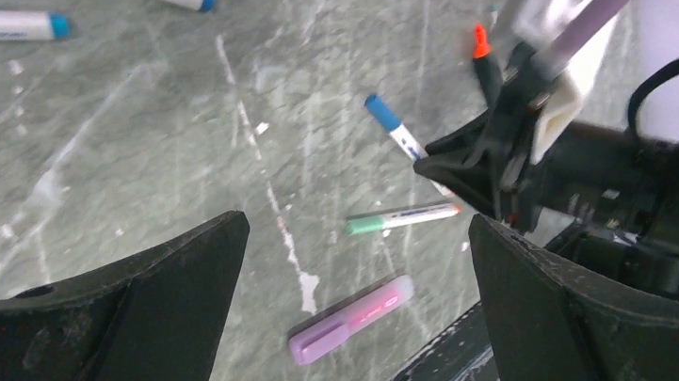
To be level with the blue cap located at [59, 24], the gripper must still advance 10.3 cm.
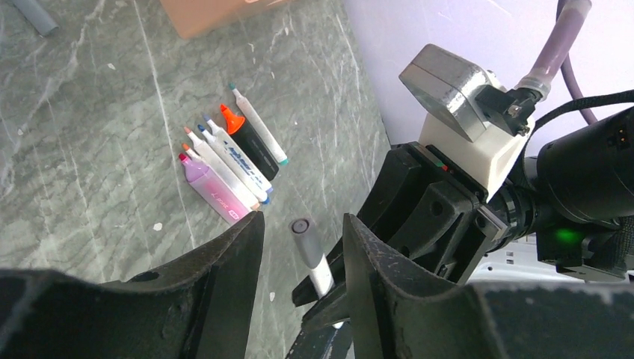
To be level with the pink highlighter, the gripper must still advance 10.1 cm.
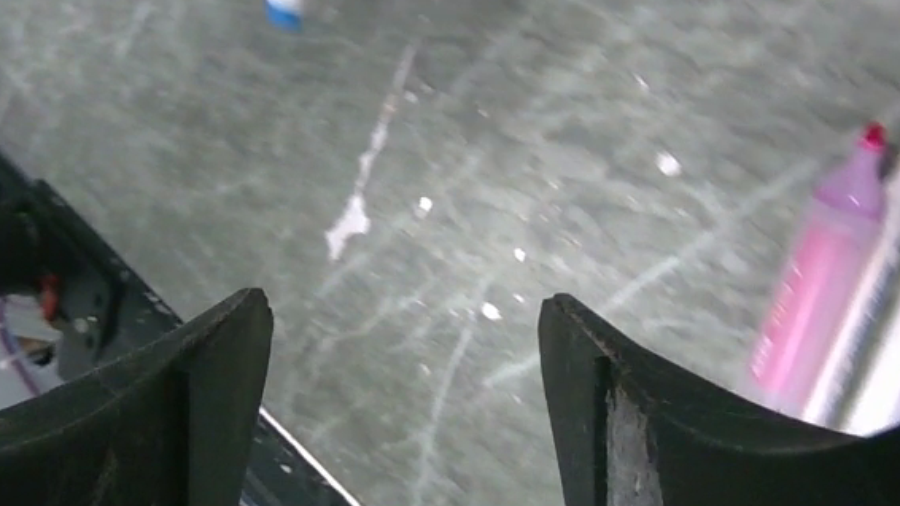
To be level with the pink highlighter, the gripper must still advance 4.4 cm.
